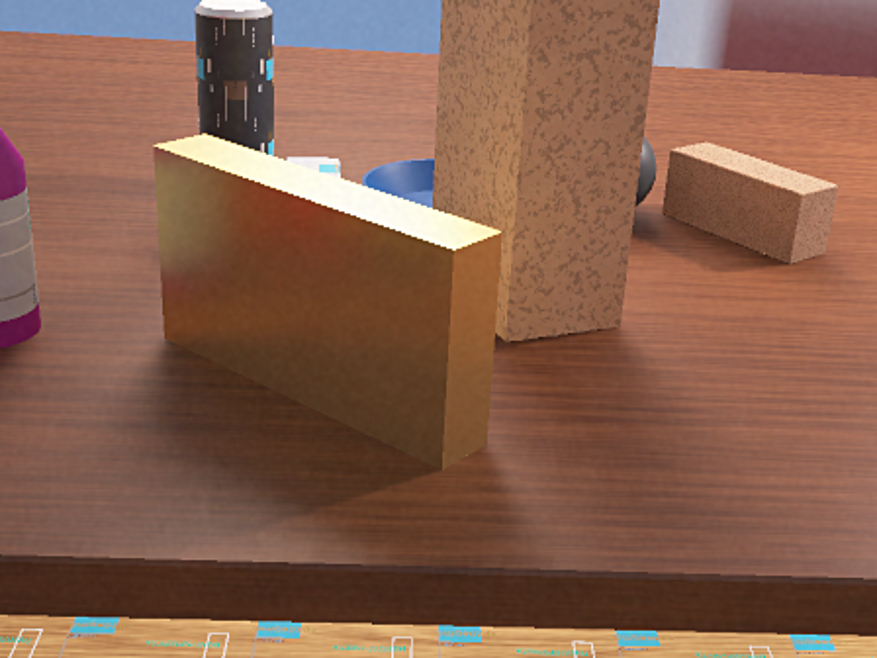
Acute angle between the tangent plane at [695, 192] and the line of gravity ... 0 deg
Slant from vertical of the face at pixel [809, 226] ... 0 deg
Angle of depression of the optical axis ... 24 deg
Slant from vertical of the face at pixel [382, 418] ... 0 deg
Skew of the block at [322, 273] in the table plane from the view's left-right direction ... 41 deg
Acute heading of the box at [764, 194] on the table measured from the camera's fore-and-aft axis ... 39 deg
